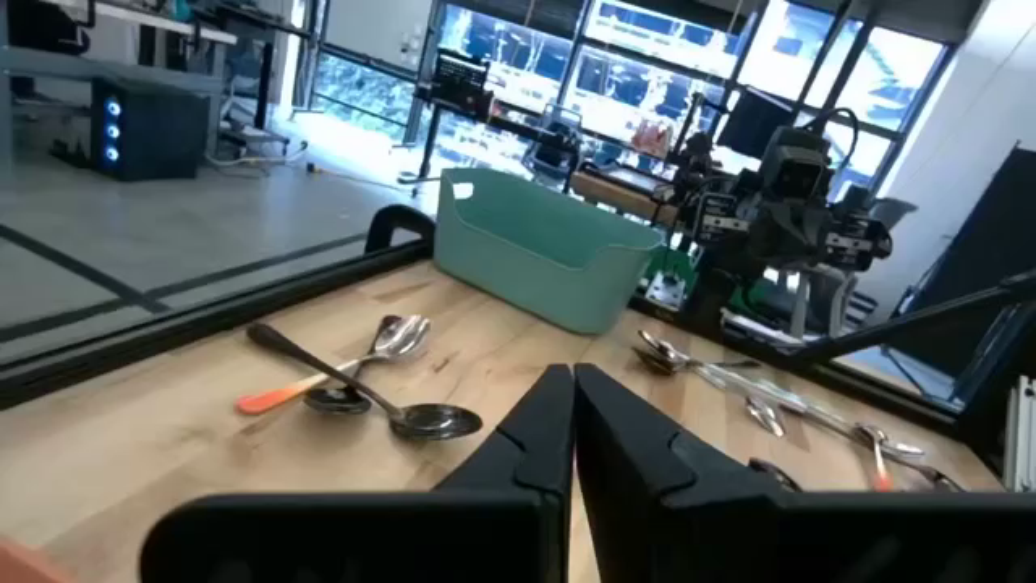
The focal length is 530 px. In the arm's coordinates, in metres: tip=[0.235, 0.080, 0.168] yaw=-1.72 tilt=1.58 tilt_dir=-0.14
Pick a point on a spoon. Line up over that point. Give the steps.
Spoon: at (423, 421)
Where the gripper would land: below the picture
Error right in the picture ≈ -0.032 m
Error up in the picture ≈ 0.207 m
Picture right, in the arm's axes = (cos(yaw), sin(yaw)) = (cos(-1.72), sin(-1.72)) = (-0.149, -0.989)
Picture up, in the arm's axes = (-sin(yaw), cos(yaw)) = (0.989, -0.149)
Move = error right × picture right + error up × picture up = -0.032 × (-0.149, -0.989) + 0.207 × (0.989, -0.149) = (0.209, 0.001) m
New position = tip + move = (0.235, 0.080) + (0.209, 0.001) = (0.444, 0.081) m
Length of the move = √(0.209² + 0.001²) = 0.209 m
Lined up before moving (within 0.02 m)? 0.209 ≥ 0.02, so no
